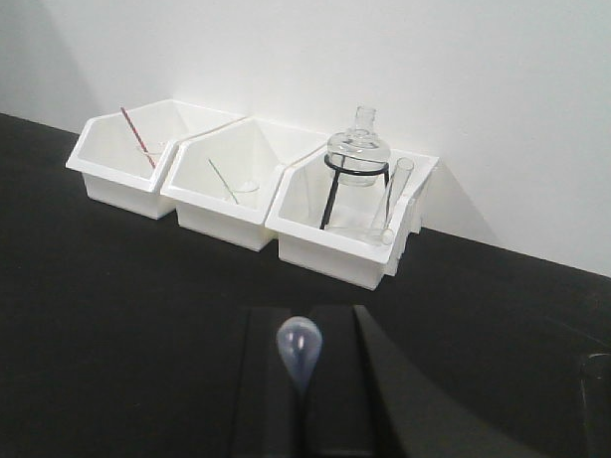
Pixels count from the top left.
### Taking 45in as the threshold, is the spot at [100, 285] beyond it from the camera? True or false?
False.

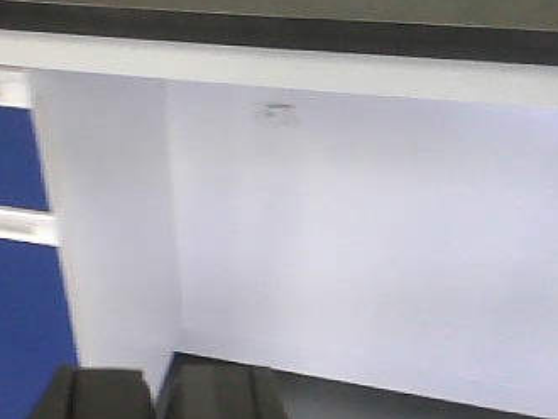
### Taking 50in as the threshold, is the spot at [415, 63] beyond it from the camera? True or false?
False.

